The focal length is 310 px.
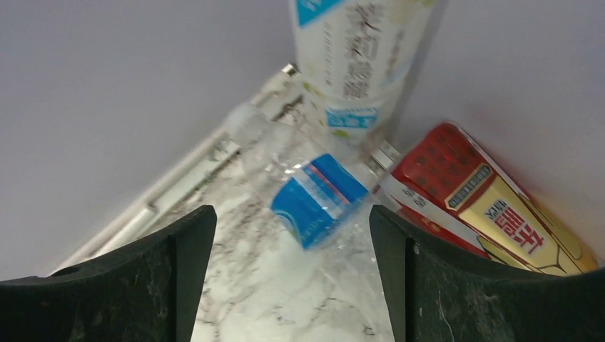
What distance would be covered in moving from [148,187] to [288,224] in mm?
153

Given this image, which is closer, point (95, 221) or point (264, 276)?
point (264, 276)

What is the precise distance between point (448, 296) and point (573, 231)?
16.9 centimetres

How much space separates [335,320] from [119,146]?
209 millimetres

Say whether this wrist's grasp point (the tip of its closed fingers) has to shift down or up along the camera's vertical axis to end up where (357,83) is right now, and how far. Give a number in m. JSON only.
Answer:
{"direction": "up", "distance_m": 0.062}

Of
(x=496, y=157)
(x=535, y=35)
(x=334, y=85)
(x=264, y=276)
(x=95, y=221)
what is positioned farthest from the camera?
(x=95, y=221)

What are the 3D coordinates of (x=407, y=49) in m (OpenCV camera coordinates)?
(0.045, -0.054, 0.135)

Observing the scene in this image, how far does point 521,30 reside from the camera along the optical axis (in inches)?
4.82

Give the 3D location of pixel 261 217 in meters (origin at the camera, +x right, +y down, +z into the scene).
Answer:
(-0.036, 0.038, 0.261)

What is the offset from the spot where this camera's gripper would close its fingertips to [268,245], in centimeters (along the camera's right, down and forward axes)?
(-2.3, 4.1, 10.5)

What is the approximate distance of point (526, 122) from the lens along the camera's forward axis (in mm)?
154

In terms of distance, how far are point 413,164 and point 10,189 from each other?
0.25 m

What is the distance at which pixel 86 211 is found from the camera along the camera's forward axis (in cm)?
25.4

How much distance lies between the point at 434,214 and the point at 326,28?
0.13m

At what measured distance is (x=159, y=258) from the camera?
0.09 metres

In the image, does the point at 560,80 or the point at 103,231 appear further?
the point at 103,231

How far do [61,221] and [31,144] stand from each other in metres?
0.09

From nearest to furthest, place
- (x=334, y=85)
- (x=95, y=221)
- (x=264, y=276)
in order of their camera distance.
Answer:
1. (x=334, y=85)
2. (x=264, y=276)
3. (x=95, y=221)

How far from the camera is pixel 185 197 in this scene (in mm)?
277

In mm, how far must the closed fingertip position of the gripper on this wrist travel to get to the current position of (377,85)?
76

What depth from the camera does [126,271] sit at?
0.08 meters

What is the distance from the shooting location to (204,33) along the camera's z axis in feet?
0.70

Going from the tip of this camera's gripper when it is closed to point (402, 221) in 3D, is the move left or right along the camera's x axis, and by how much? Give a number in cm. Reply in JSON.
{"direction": "right", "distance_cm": 4.3}

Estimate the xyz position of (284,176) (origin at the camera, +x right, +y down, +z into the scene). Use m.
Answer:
(-0.018, 0.003, 0.267)

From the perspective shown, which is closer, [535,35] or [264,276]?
[535,35]

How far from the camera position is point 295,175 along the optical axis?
0.20 metres

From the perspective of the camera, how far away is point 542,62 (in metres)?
0.12
